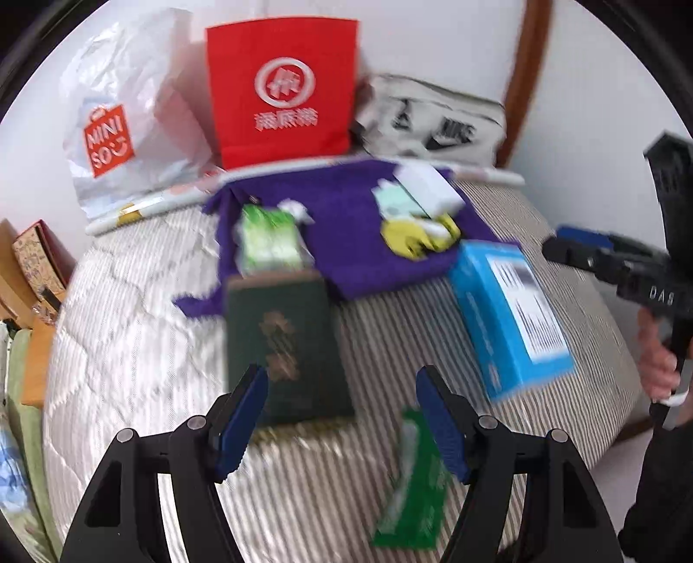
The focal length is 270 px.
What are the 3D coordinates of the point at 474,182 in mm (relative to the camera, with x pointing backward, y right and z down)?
(-457, 272, -243)

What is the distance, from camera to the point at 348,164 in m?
0.36

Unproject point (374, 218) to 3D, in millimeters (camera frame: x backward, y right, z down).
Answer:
(-345, 43, -111)

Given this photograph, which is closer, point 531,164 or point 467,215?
point 467,215

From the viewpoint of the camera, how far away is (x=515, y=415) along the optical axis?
20.9 cm

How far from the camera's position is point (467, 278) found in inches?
9.92

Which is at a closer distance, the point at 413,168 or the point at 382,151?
the point at 413,168

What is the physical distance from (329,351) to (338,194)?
273mm

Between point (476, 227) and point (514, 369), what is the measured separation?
225mm

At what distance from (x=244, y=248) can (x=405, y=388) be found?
198mm

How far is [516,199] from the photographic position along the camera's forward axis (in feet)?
1.54

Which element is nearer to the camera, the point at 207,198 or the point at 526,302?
the point at 526,302

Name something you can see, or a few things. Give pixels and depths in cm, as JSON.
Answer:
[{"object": "dark green box", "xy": [285, 342], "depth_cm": 16.9}]

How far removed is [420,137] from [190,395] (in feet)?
1.67

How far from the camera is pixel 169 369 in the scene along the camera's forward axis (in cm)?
20.9

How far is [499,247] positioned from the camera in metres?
0.26

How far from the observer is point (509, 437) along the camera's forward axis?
6.3 centimetres

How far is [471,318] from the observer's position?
25.3cm
